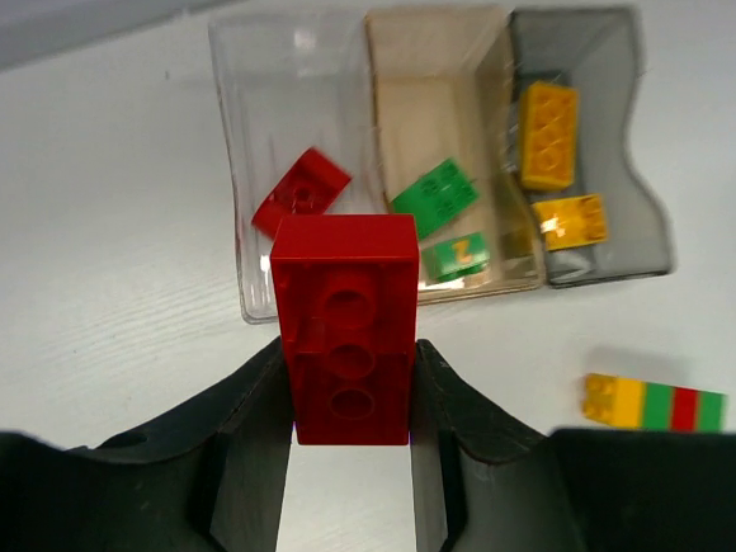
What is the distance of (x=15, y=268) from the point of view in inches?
11.97

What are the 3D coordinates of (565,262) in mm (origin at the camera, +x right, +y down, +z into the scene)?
(141, -10, 354)

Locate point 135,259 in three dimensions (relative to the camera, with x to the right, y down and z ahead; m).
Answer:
(-0.148, -0.010, 0.315)

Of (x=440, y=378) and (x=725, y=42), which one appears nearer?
(x=440, y=378)

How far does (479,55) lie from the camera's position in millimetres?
314

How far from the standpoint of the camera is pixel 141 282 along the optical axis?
314mm

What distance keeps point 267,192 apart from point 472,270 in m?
0.14

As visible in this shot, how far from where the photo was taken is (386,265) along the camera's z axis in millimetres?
102

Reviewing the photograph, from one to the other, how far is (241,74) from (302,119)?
5.1 cm

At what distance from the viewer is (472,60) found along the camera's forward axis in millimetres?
319

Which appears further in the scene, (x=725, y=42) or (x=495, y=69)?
(x=725, y=42)

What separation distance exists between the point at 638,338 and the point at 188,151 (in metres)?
0.34

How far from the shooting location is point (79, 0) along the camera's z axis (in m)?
0.31

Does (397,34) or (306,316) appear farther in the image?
(397,34)

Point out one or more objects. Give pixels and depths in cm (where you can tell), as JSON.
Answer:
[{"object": "clear box", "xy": [273, 107]}, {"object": "red brick", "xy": [345, 324], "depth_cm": 10.8}, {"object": "dark grey box", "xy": [614, 132], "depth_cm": 37.8}, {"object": "orange-tinted box", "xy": [430, 100], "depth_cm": 35.7}]

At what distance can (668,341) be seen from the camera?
365 millimetres

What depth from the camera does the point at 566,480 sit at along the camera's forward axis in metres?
0.03

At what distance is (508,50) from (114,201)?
26.5 cm
